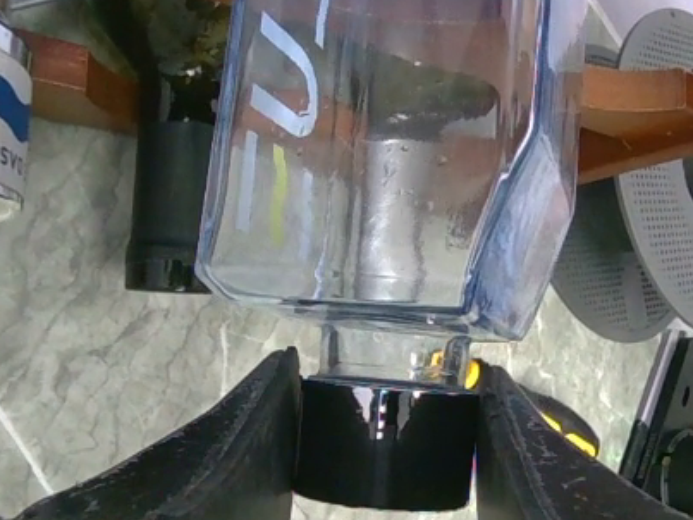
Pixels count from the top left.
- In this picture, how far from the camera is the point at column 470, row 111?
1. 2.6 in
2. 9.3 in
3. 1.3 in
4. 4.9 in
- 4. 4.9 in
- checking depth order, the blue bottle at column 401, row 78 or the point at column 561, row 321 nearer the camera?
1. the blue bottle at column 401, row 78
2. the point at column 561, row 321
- 1. the blue bottle at column 401, row 78
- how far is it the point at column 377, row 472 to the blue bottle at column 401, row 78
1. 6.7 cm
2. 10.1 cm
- 1. 6.7 cm
